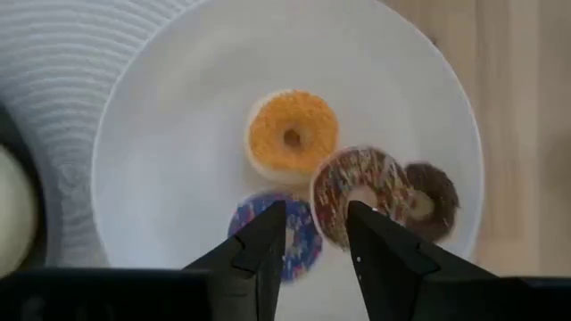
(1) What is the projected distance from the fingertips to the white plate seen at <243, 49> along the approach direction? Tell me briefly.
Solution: Approx. 6.7cm.
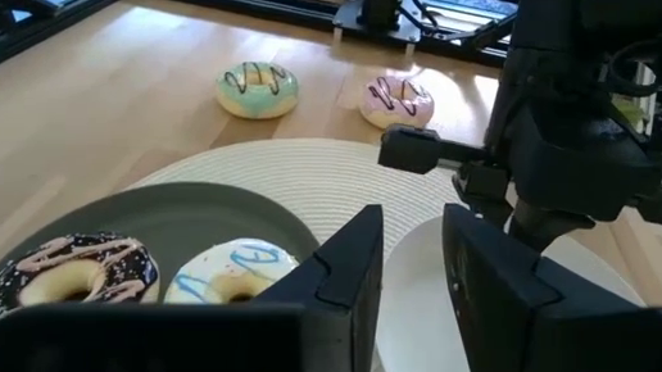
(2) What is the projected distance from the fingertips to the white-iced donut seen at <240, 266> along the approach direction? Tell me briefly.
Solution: Approx. 11.6cm.
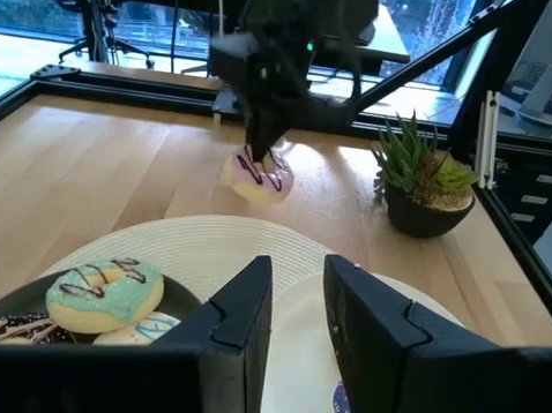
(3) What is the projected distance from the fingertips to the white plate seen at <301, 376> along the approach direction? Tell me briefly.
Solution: Approx. 13.8cm.
